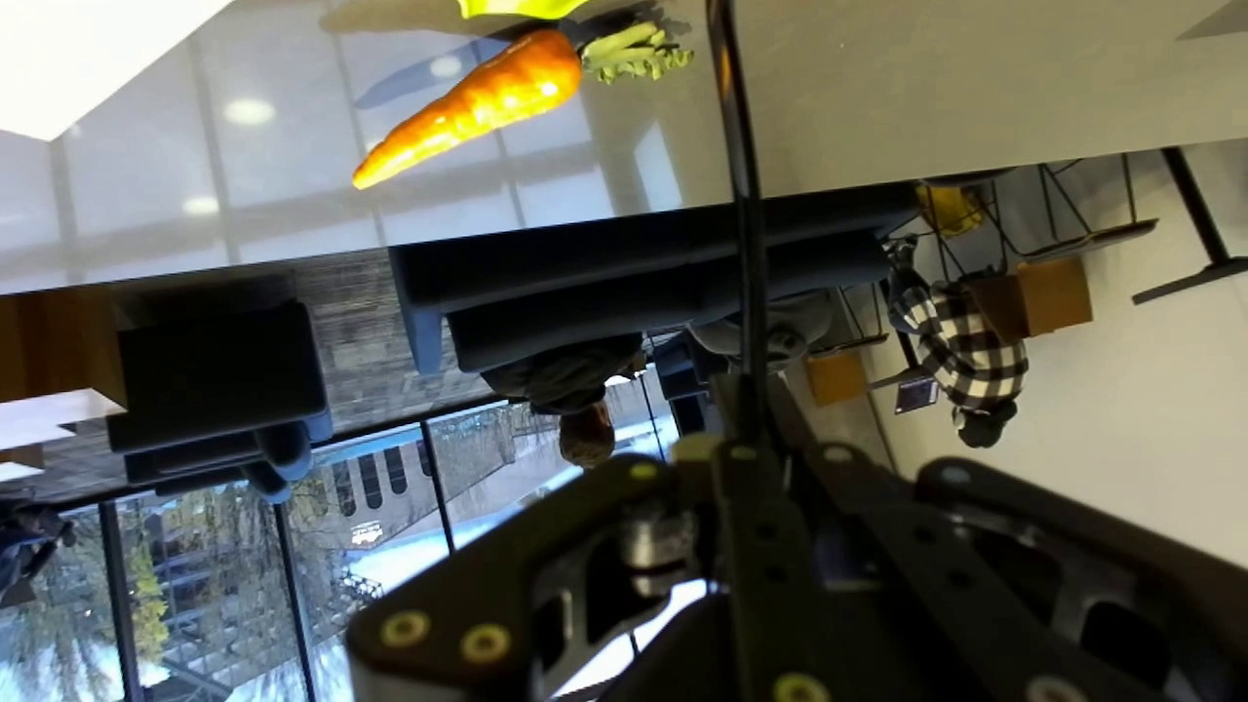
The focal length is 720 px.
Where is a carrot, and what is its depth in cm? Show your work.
Position in the image: (526, 81)
Opposite edges: (361, 188), (575, 49)
Apparent span = sqrt((575 - 361)**2 + (188 - 49)**2) = 255 px
Real span ~ 13.9 cm
Depth = focal length * real span / apparent span = 720 * 13.9 / 255 = 39.2 cm
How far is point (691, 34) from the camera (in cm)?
43.7
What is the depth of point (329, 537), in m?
6.018
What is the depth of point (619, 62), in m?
0.410
